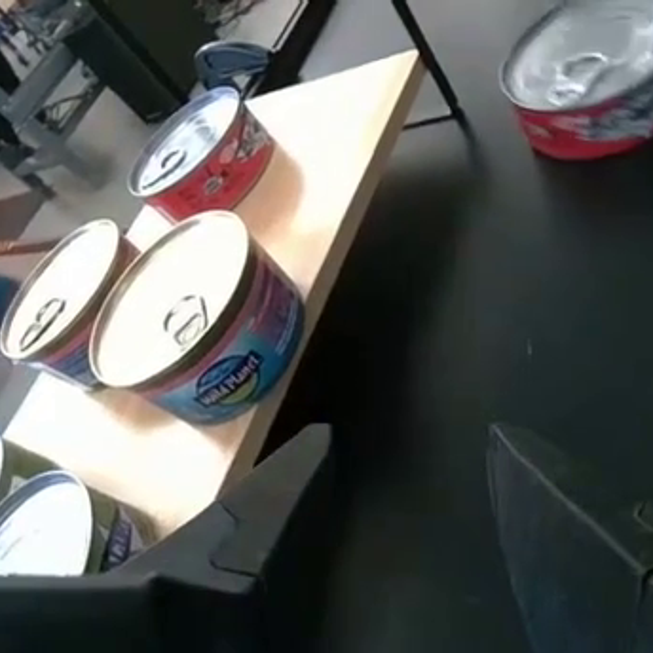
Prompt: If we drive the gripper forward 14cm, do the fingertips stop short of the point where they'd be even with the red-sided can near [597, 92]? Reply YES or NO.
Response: YES

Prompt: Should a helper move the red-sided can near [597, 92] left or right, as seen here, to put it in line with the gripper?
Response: Left

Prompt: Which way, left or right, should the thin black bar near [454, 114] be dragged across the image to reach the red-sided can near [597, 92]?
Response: Right

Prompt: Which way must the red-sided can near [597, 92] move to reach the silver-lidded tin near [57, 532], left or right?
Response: Left

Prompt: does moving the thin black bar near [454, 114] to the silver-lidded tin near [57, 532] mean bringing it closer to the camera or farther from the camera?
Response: Closer

